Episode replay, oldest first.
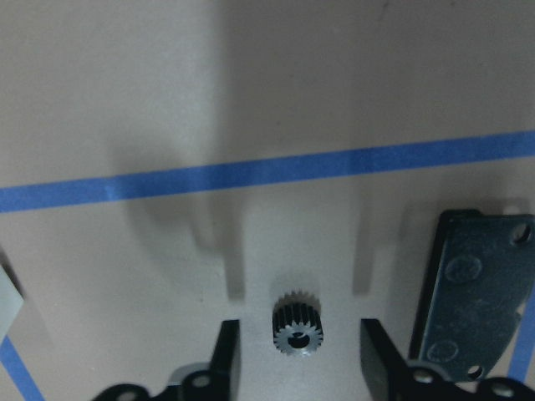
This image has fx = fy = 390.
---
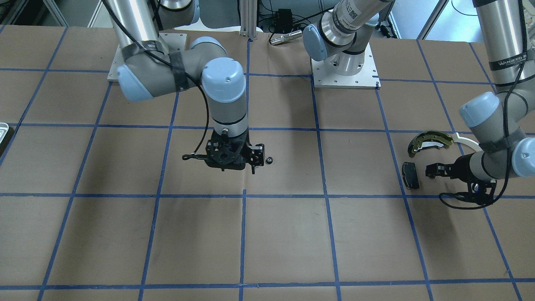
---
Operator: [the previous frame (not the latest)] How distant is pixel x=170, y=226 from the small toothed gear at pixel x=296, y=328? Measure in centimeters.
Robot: Approximately 7 cm.
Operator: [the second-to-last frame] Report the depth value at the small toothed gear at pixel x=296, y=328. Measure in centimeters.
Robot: Roughly 16 cm from the viewpoint.
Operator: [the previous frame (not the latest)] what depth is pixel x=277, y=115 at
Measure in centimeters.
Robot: About 13 cm from the camera.
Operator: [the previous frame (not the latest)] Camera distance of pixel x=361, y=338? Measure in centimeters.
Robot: 15 cm from the camera.
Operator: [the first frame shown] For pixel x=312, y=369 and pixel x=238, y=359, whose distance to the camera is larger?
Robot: Pixel x=312, y=369, it's more distant.
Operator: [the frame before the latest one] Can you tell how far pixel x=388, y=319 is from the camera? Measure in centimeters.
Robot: Looks like 17 cm.
